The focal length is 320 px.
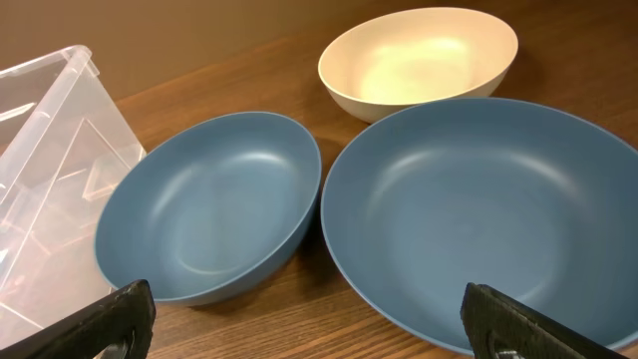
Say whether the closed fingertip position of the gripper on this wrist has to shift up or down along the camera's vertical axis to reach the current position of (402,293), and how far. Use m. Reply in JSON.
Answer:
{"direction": "down", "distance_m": 0.043}

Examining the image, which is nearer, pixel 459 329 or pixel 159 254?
pixel 459 329

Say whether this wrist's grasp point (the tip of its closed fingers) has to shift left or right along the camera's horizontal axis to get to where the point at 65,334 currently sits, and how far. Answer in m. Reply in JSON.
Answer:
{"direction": "left", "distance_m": 0.048}

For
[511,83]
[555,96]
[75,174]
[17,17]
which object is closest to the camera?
[75,174]

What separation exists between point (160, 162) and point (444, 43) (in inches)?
14.10

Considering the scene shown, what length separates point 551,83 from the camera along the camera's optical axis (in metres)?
0.325

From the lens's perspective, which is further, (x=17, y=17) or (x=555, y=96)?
(x=17, y=17)

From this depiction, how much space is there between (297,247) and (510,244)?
0.515 feet

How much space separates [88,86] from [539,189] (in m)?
0.411

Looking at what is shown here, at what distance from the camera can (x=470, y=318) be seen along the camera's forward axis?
0.092m

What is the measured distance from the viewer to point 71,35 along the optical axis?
1.568 ft

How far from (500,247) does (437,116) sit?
0.384ft

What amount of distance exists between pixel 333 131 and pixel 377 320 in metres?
0.206

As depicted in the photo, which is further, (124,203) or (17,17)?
(17,17)

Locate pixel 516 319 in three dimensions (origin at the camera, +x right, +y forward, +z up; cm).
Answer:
(4.5, 7.2, -3.2)

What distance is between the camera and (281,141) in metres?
0.325

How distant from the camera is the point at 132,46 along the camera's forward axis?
20.09 inches

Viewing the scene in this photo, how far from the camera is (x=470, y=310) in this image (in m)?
0.093

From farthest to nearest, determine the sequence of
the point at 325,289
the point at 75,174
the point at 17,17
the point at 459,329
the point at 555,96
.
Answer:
the point at 17,17 > the point at 555,96 > the point at 75,174 > the point at 325,289 > the point at 459,329

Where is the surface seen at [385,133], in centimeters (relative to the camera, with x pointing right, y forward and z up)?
(5.9, 27.6, 3.8)

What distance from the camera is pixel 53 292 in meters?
0.233

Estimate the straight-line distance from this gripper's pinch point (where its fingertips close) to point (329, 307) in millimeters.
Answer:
143

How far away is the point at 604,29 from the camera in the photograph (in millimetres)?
361

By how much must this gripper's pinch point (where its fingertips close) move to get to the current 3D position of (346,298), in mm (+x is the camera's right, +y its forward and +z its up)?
(22, 133, -50)

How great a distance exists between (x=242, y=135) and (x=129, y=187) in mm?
120

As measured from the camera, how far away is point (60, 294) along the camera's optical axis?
239mm

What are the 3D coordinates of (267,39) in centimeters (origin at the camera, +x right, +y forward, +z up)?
(-8.5, 56.6, 24.4)
